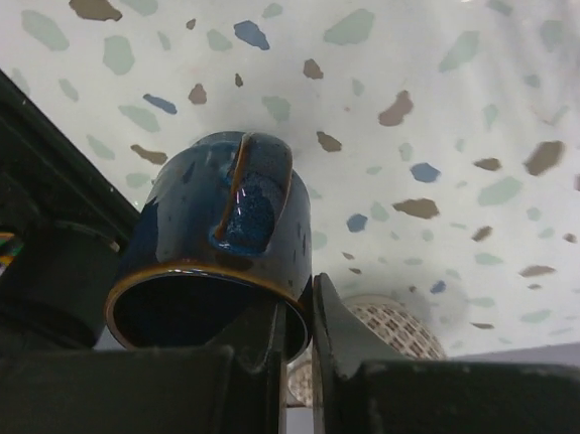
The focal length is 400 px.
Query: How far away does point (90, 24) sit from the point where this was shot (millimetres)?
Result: I'd say 172 millimetres.
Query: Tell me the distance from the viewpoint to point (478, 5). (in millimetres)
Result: Around 151 millimetres.
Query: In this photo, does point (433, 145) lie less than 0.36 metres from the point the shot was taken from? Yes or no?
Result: yes
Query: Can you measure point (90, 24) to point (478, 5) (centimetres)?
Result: Somewhere around 15.9 centimetres.
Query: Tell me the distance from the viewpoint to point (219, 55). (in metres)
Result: 0.176 metres from the camera.
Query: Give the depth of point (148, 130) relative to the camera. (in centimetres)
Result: Looks like 20.7 centimetres.
